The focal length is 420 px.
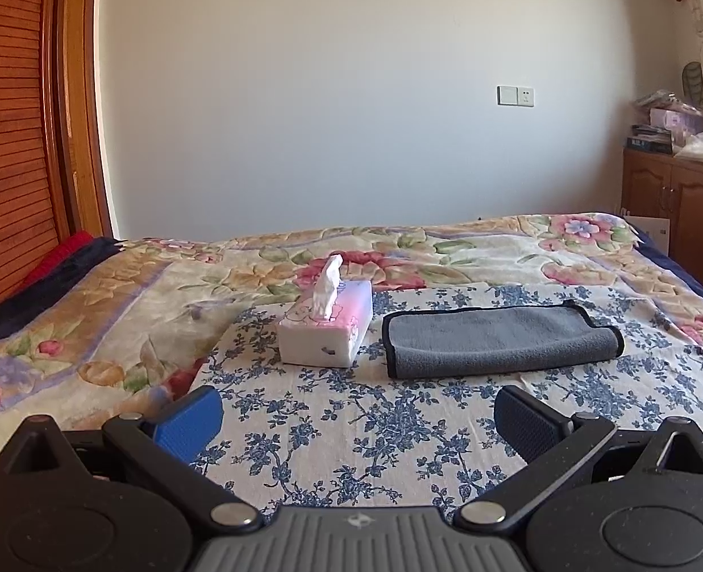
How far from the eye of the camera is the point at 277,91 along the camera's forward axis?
1.507 m

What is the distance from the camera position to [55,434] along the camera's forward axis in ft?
0.252

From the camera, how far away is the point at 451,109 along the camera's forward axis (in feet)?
4.969

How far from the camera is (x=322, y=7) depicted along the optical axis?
54.45 inches

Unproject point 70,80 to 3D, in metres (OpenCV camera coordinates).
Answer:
(-1.133, -0.824, 1.272)

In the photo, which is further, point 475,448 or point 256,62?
point 256,62

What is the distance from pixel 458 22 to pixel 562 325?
1.420m

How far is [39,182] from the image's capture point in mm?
695

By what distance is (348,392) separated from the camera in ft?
1.331

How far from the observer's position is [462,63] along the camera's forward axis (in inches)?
56.98

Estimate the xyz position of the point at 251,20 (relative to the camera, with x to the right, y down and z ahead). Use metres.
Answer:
(-0.399, -1.042, 1.399)

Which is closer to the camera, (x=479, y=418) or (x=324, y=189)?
(x=479, y=418)

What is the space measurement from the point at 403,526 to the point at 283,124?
5.448ft

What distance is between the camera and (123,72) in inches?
57.31

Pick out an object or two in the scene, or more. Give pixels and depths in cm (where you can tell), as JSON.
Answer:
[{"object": "tissue box", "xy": [328, 326], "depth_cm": 43.9}, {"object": "blue-flowered cloth", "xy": [386, 443], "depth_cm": 33.1}, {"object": "grey towel", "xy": [499, 338]}, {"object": "floral quilt", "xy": [470, 250], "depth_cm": 87.7}]

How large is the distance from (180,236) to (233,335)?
4.429 ft

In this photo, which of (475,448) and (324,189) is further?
(324,189)
